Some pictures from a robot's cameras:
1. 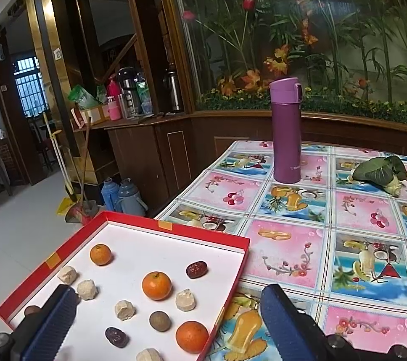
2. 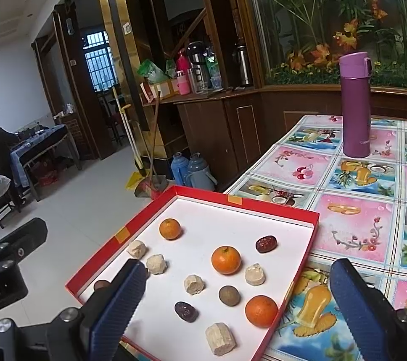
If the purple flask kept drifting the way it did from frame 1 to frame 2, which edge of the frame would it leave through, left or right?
right
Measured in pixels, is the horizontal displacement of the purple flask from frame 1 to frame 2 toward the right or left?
right
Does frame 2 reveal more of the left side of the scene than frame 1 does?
yes
